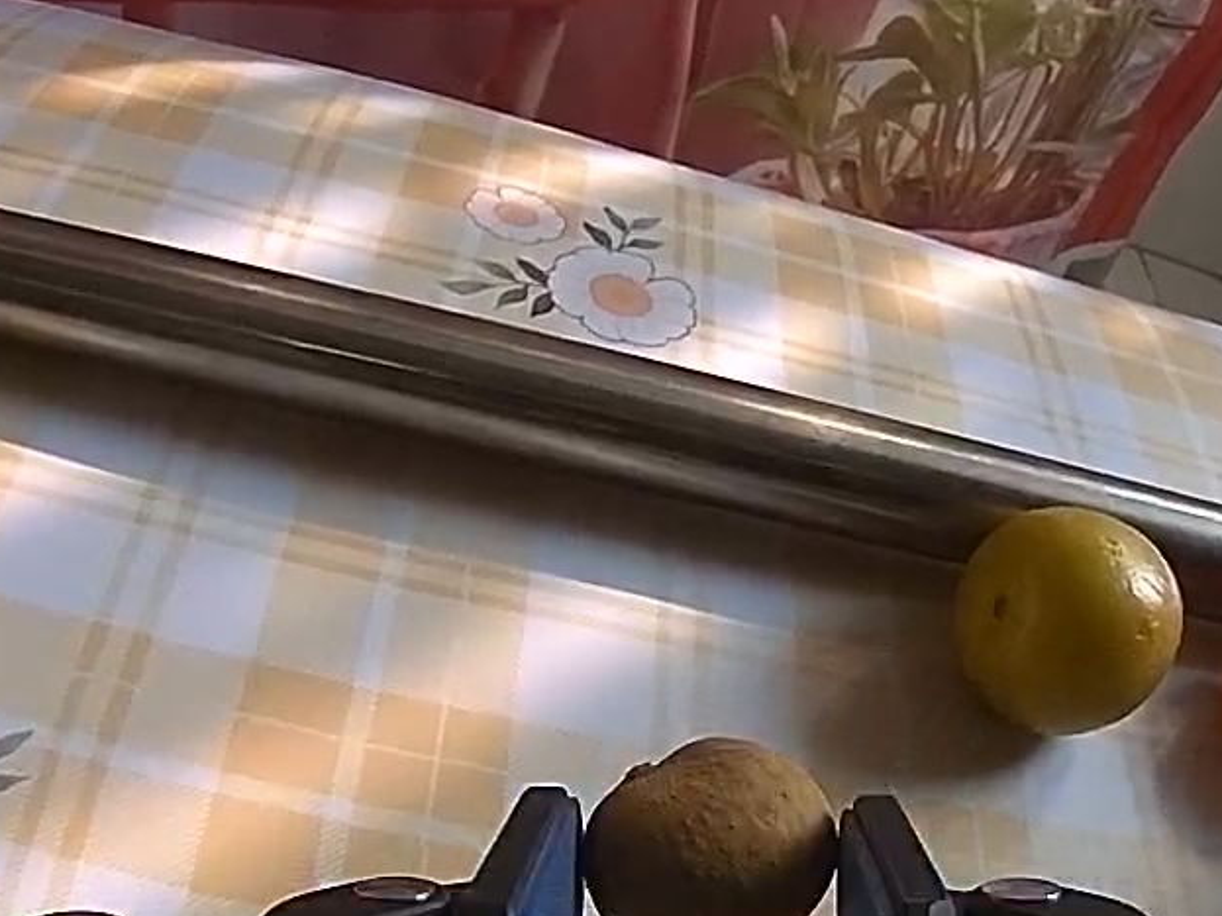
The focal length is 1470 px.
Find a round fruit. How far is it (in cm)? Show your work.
Location: (1071, 616)
Edges: (954, 621), (1181, 621)
Span in the image = 1181 - 954 = 227 px
Real span ~ 4.7 cm
Depth = focal length * real span / span in the image = 1470 * 4.7 / 227 = 30.4 cm
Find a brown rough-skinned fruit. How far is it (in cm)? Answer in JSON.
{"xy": [711, 854], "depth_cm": 13.9}
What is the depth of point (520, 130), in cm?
43.3
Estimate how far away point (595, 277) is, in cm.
37.8
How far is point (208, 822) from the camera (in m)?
0.231
